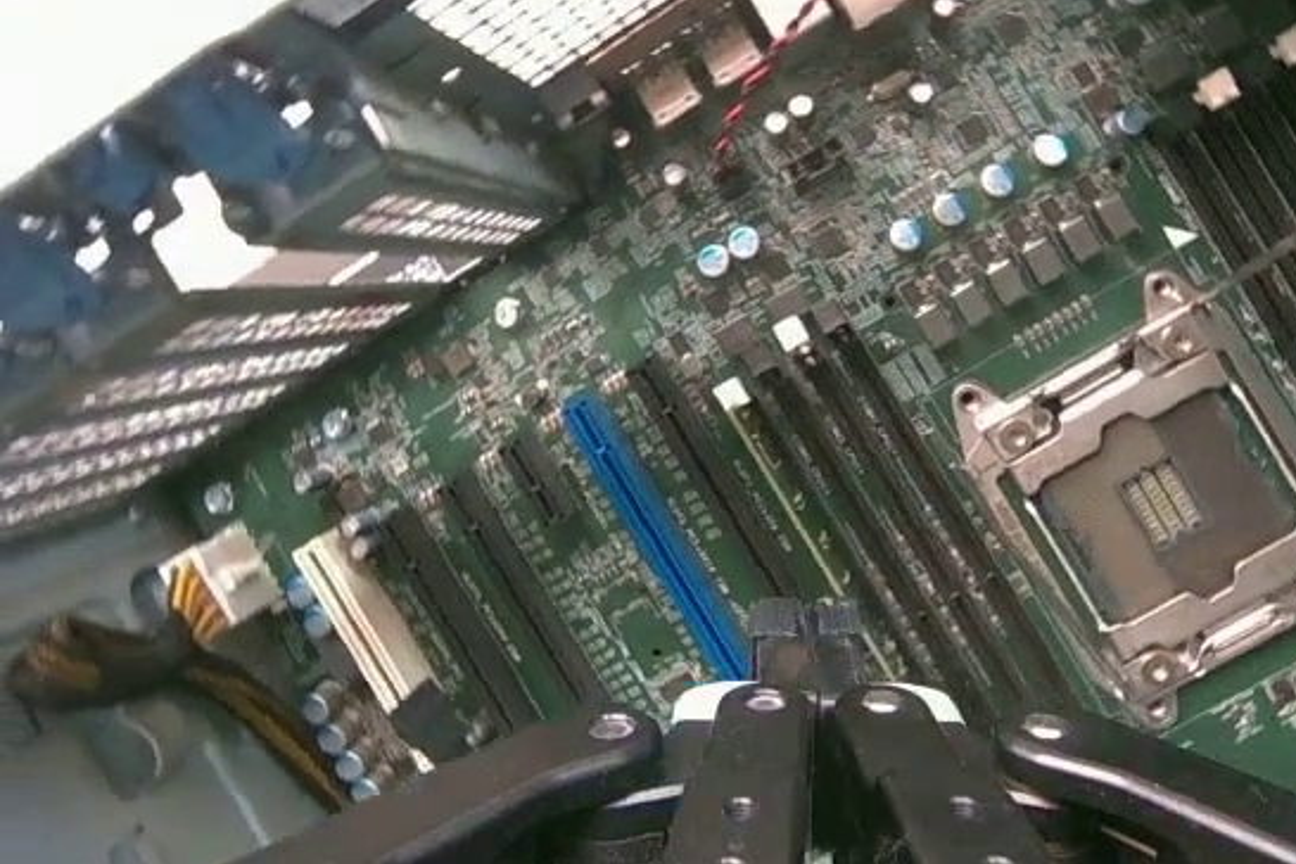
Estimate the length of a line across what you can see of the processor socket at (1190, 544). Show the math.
Actual size ≈ 8.4 cm
Endpoints: (1080, 363), (1253, 648)
Size in the image = √((1253 - 1080)² + (648 - 363)²) = 333 px
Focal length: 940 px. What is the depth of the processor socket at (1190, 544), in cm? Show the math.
Depth = focal length × actual size / size in the image = 940 × 8.4 / 333 = 23.7 cm
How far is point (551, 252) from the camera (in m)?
0.25
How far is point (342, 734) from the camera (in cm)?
25.4
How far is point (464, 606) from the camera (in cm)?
25.4
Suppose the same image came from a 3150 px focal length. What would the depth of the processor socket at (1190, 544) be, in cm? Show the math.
Depth = focal length × actual size / size in the image = 3150 × 8.4 / 333 = 79.5 cm
